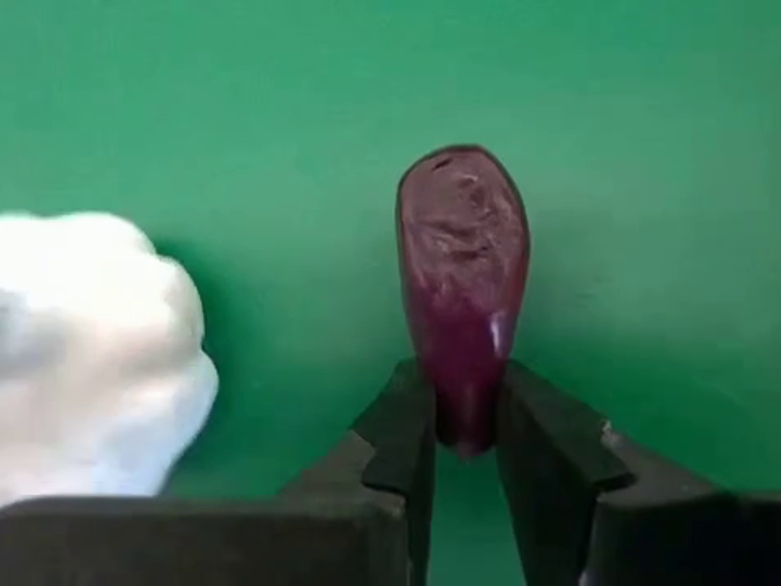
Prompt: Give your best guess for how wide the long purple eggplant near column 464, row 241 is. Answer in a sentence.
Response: From the image, the width of the long purple eggplant near column 464, row 241 is estimated at 20mm.

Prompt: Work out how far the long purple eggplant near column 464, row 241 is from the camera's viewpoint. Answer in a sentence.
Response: The long purple eggplant near column 464, row 241 appears at a camera distance of 91mm.

